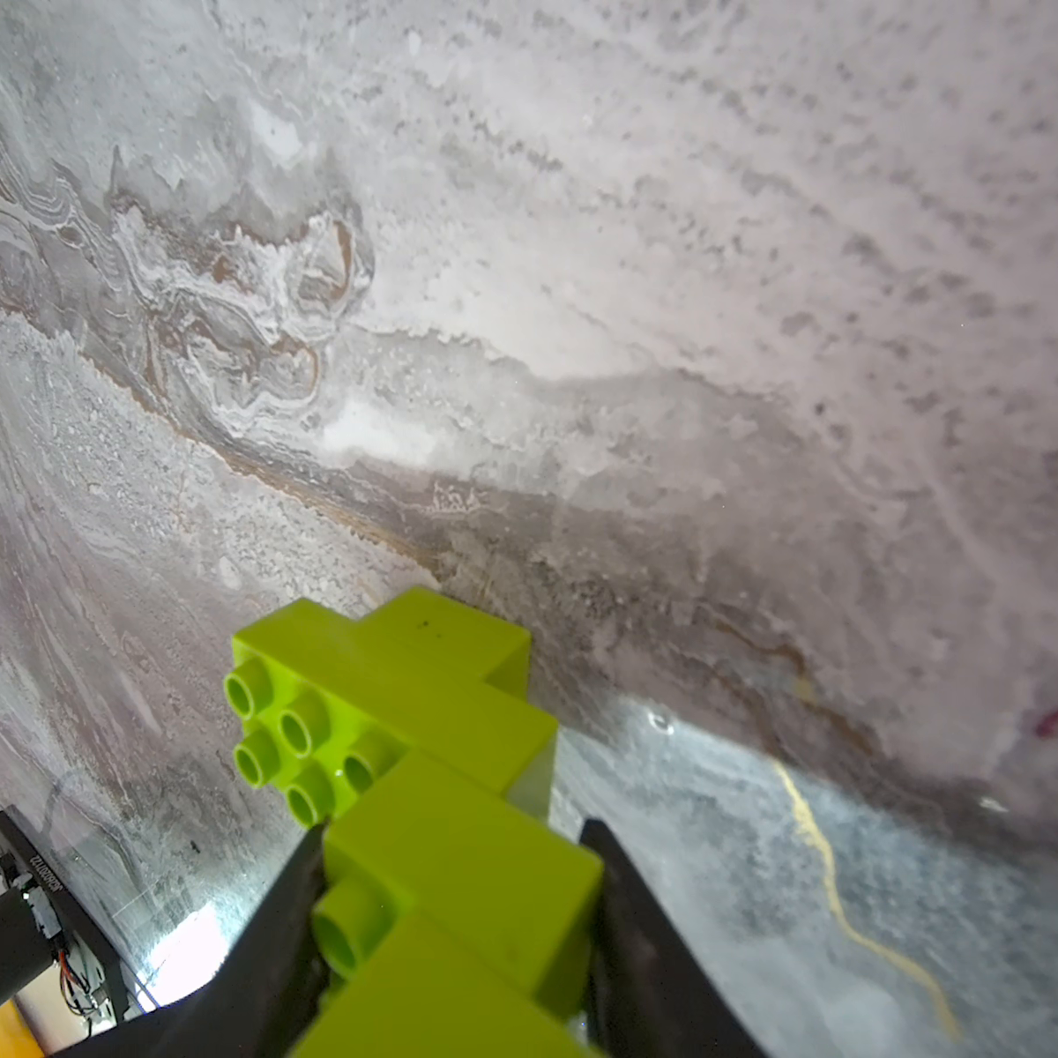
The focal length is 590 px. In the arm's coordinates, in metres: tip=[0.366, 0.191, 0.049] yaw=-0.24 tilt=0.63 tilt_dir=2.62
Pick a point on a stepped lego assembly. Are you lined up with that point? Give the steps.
Stepped lego assembly: at (407, 697)
Going straight down, the gripper lands at: (560, 728)
Error right in the image ≈ -0.015 m
Error up in the image ≈ 0.018 m
Image right, in the arm's axes = (cos(yaw), sin(yaw)) = (cos(-0.24), sin(-0.24)) = (0.971, -0.238)
Image up, in the arm's axes = (-sin(yaw), cos(yaw)) = (0.238, 0.971)
Move = error right × image right + error up × image up = -0.015 × (0.971, -0.238) + 0.018 × (0.238, 0.971) = (-0.010, 0.021) m
Goal = tip + move = (0.366, 0.191) + (-0.010, 0.021) = (0.356, 0.212) m
Distance to move = √((-0.010)² + 0.021²) = 0.023 m
Lined up (within 0.02 m)? 0.023 ≥ 0.02, so no
